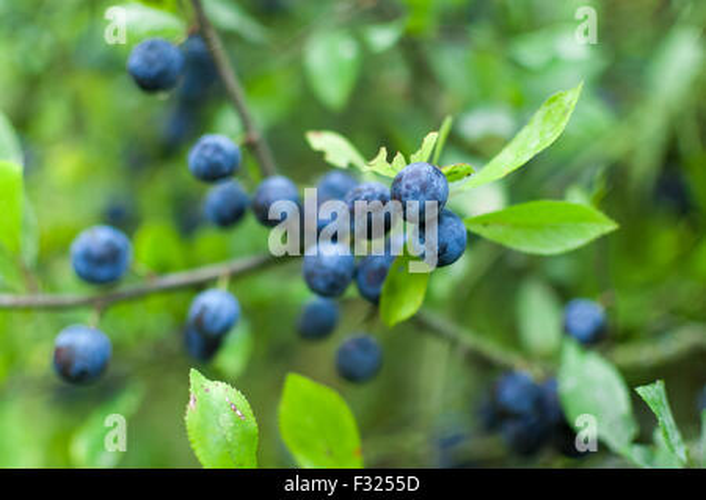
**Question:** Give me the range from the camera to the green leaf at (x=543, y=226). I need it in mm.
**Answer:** 231mm

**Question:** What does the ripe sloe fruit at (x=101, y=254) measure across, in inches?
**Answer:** 0.5in

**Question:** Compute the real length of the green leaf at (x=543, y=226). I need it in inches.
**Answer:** 1.2in

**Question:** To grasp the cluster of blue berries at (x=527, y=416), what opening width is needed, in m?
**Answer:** 0.027m

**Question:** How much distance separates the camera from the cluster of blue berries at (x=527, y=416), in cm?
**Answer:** 28.3cm

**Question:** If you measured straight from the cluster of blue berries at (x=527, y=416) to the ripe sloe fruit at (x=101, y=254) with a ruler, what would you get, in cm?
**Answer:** 10.9cm

